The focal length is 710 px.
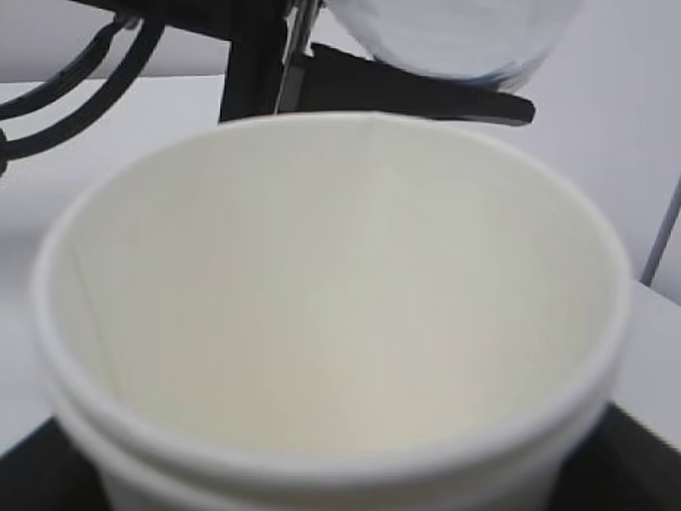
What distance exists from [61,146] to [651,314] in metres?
0.39

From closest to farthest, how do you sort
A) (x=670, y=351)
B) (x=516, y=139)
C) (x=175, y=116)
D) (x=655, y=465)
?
(x=655, y=465) < (x=670, y=351) < (x=516, y=139) < (x=175, y=116)

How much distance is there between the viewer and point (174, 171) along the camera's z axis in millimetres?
108

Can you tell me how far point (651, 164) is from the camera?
0.40 metres

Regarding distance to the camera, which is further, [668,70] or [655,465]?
[668,70]

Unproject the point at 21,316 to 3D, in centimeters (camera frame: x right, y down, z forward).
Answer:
(-14.1, 2.7, 31.8)

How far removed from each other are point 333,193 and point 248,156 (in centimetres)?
1.5

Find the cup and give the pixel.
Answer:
(336, 358)

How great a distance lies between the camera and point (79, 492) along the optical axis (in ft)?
0.26

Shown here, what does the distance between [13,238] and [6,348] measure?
0.10m

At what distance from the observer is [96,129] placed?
0.53m

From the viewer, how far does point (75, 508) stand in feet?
0.26

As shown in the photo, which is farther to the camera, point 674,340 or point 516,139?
point 516,139

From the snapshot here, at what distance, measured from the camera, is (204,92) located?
0.63 m

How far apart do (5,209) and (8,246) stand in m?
0.04

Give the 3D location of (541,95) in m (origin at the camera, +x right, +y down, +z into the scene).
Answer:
(0.128, -0.102, 0.454)

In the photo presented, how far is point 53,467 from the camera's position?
79 mm

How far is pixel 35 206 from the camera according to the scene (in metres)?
0.41
